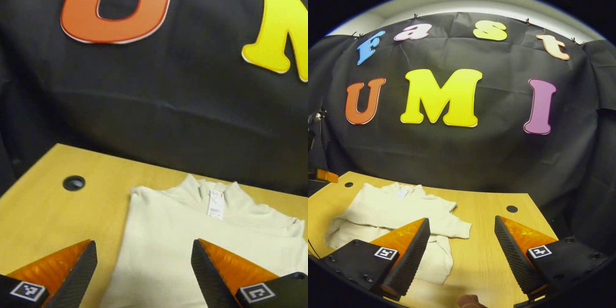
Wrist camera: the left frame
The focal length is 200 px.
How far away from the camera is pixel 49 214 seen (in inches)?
13.35

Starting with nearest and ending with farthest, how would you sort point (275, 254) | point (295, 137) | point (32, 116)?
point (275, 254) → point (295, 137) → point (32, 116)

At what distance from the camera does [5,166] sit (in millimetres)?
627

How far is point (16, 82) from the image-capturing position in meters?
0.479

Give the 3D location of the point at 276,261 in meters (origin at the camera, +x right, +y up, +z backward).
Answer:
(0.262, -0.251, -0.294)

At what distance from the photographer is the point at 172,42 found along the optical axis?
14.20 inches

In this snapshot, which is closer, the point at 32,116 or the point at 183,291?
the point at 183,291

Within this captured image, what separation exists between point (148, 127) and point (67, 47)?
0.322 metres

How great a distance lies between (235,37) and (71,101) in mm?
439

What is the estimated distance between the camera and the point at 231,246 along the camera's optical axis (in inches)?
12.89

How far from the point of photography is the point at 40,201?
0.364 meters

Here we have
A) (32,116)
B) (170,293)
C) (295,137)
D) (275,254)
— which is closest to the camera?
(170,293)

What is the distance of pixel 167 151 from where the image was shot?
512mm

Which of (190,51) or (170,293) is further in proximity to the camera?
(190,51)

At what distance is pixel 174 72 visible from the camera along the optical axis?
398mm

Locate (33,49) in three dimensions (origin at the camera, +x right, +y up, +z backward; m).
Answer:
(-0.326, 0.336, -0.391)

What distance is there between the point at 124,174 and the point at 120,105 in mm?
196

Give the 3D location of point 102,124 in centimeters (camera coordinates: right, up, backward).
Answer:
(-13.6, 8.9, -50.5)

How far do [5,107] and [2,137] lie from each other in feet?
0.462

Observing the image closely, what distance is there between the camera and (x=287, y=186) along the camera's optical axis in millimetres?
499

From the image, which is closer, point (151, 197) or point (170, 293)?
point (170, 293)

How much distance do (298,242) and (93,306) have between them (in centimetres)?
46.1

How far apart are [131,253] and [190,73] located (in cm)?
41.6
